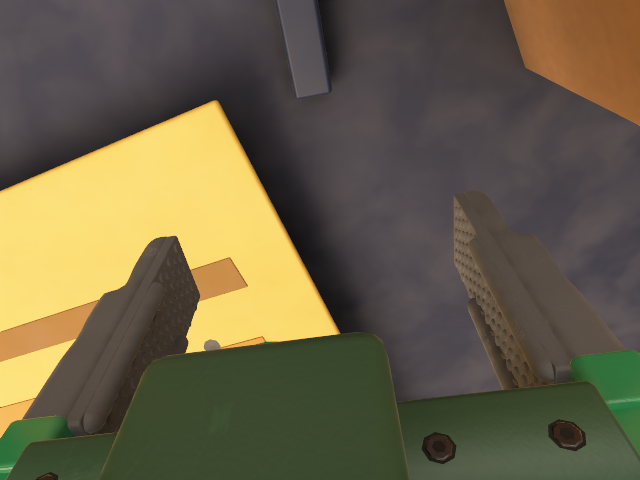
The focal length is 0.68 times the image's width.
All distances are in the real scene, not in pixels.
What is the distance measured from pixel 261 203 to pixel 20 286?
0.513 feet

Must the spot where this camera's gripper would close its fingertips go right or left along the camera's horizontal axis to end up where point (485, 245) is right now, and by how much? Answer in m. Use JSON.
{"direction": "right", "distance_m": 0.045}

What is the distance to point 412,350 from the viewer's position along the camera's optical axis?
1.070 ft

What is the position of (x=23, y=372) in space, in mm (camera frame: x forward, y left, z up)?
(301, 201, -90)

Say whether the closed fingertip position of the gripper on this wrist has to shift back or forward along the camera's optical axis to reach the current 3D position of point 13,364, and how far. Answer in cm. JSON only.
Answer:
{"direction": "forward", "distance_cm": 13.9}

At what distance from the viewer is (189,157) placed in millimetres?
209

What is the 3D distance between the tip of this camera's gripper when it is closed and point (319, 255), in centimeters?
12.2

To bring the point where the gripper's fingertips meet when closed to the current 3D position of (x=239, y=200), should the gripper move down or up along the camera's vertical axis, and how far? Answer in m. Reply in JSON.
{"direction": "up", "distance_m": 0.023}

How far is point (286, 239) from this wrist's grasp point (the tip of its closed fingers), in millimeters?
77

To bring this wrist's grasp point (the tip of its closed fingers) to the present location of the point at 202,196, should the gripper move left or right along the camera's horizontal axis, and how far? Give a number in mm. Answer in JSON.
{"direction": "left", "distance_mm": 58}

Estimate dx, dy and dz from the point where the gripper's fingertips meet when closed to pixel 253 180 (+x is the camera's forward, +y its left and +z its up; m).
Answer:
(0.056, 0.032, 0.032)

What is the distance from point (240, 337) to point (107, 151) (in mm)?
132

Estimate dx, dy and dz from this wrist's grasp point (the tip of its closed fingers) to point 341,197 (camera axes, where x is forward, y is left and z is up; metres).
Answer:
(0.100, -0.013, 0.028)

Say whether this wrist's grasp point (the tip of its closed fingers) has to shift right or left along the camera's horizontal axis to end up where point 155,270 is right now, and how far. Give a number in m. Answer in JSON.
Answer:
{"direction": "left", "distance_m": 0.050}

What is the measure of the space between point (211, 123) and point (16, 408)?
0.902 ft

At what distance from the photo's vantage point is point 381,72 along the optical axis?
8.73 inches

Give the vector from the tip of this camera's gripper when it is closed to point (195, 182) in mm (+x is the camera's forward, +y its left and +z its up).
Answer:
(58, 60, 31)

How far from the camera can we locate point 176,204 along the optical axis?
224 millimetres

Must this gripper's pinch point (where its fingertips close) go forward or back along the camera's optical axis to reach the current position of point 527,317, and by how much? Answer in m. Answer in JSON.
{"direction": "back", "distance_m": 0.063}

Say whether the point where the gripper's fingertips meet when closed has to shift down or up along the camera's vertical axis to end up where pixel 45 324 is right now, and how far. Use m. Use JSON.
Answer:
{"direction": "down", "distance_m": 0.049}
